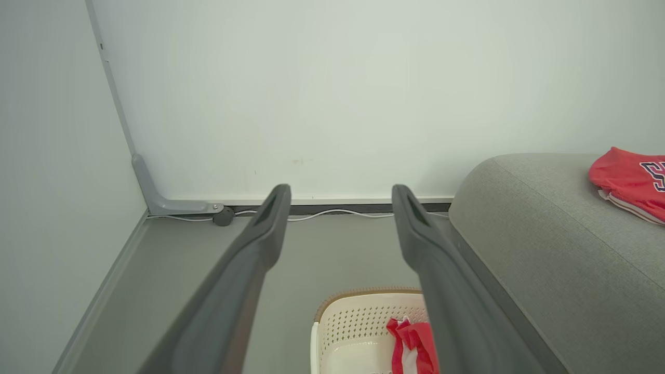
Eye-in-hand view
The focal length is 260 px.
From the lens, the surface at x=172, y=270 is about 588 millimeters away.
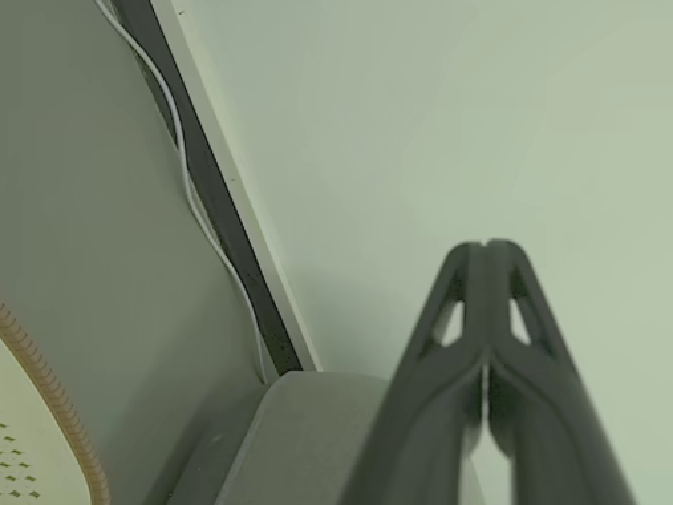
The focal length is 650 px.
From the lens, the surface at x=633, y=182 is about 605 millimeters away.
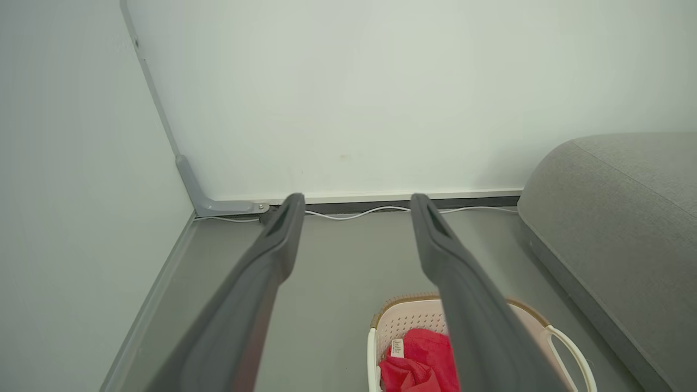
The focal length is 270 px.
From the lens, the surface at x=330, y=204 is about 755 millimeters away.
